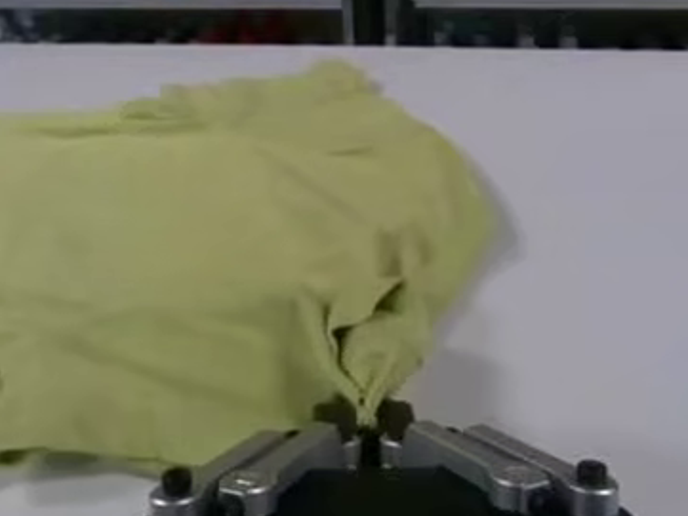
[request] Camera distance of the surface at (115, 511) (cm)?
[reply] It's 22.8 cm away.
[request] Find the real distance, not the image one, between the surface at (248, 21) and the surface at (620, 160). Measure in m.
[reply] 0.948 m
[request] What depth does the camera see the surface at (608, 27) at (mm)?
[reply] About 1128 mm from the camera.
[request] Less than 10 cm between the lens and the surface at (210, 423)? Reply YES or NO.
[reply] NO.
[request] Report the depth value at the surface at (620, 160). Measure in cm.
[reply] Close to 38.3 cm.
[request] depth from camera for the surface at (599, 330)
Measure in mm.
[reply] Roughly 271 mm from the viewpoint.
